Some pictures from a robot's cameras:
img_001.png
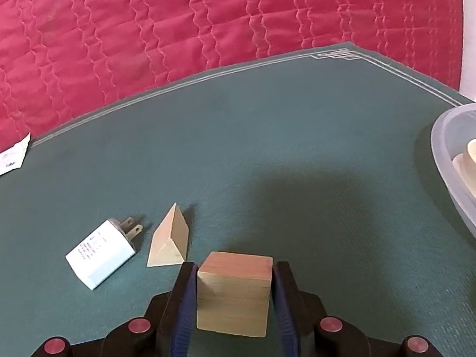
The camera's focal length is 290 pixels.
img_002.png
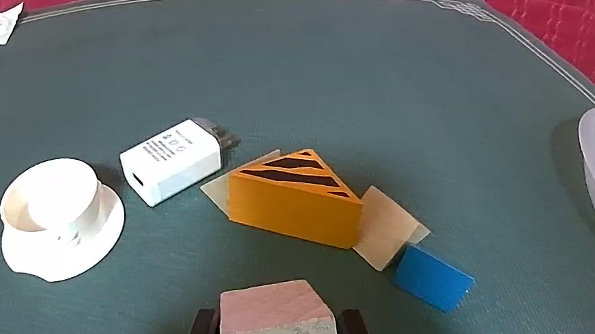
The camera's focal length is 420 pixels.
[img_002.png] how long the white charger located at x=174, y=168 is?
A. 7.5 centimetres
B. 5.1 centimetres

B.

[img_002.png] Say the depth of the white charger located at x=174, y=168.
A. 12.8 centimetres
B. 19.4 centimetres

B.

